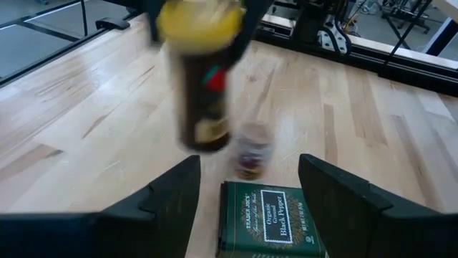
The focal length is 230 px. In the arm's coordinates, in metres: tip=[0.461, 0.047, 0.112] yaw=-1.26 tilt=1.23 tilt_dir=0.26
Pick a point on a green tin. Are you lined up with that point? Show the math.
Green tin: pixel (268, 229)
Spot straight below the gripper: (225, 244)
Gap right in the image ≈ 0.031 m
Gap up in the image ≈ 0.011 m
Image right, in the arm's axes = (cos(yaw), sin(yaw)) = (cos(-1.26), sin(-1.26)) = (0.306, -0.952)
Image up, in the arm's axes = (-sin(yaw), cos(yaw)) = (0.952, 0.306)
Move = gap right · image right + gap up · image up = 0.031 · (0.306, -0.952) + 0.011 · (0.952, 0.306) = (0.020, -0.026) m
Target = tip + move = (0.461, 0.047) + (0.020, -0.026) = (0.481, 0.021) m
Distance to move = √(0.020² + (-0.026)²) = 0.033 m
Lined up (within 0.02 m)? 0.033 ≥ 0.02, so no
